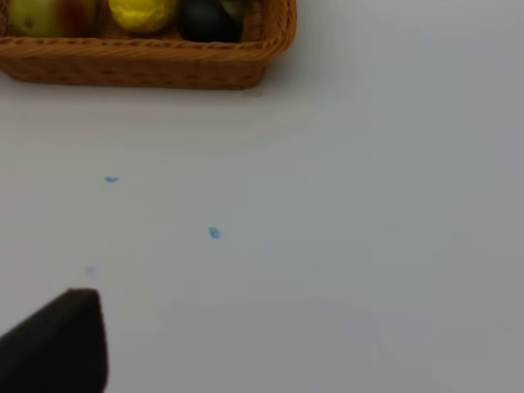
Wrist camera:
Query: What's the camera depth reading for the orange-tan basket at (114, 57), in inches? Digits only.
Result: 19.1
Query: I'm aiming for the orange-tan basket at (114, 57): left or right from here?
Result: left
